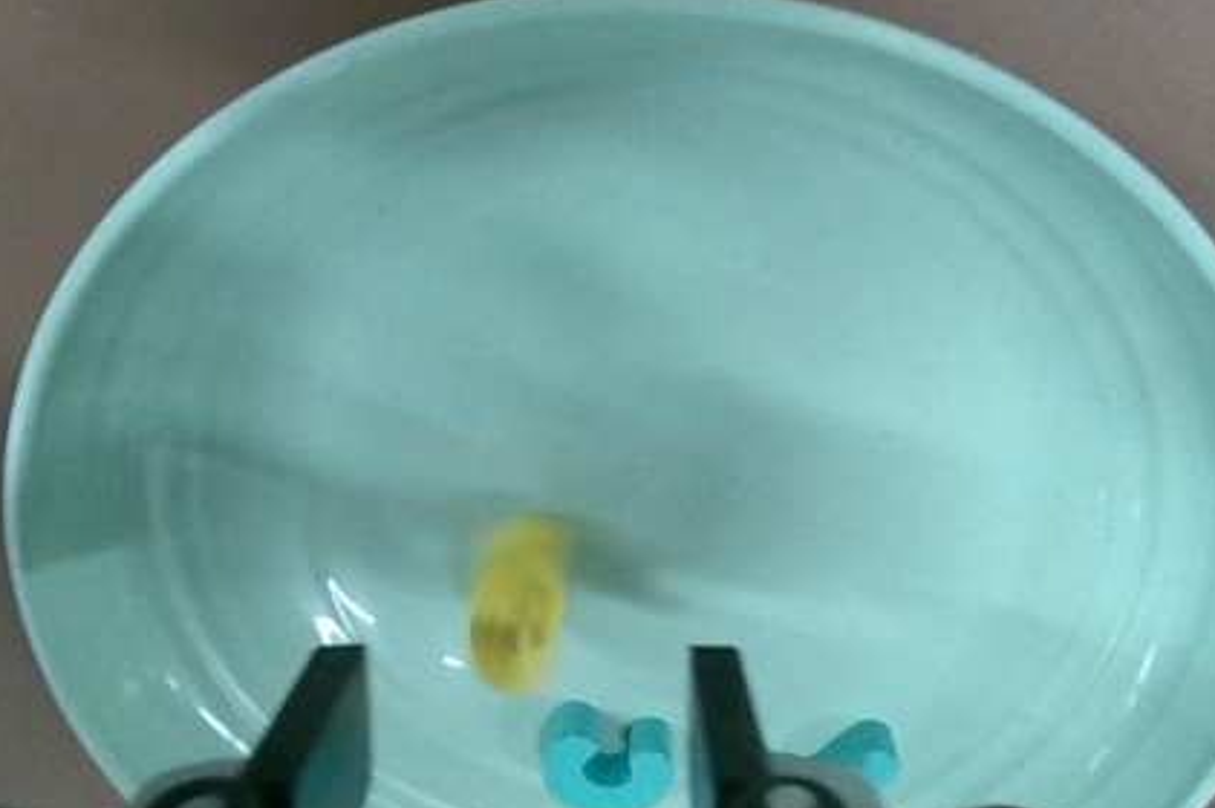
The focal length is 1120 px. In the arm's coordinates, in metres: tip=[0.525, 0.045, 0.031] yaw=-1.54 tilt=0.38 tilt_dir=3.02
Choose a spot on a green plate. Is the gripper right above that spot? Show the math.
Green plate: at (818, 272)
Spot straight below the gripper: (546, 552)
Offset right in the picture ≈ 0.044 m
Offset up in the picture ≈ 0.053 m
Picture right, in the arm's axes = (cos(yaw), sin(yaw)) = (cos(-1.54), sin(-1.54)) = (0.031, -1.000)
Picture up, in the arm's axes = (-sin(yaw), cos(yaw)) = (1.000, 0.031)
Move = offset right × picture right + offset up × picture up = 0.044 × (0.031, -1.000) + 0.053 × (1.000, 0.031) = (0.054, -0.042) m
Target = tip + move = (0.525, 0.045) + (0.054, -0.042) = (0.579, 0.003) m
Distance to move = √(0.054² + (-0.042)²) = 0.068 m
Lined up (within 0.02 m)? 0.068 ≥ 0.02, so no
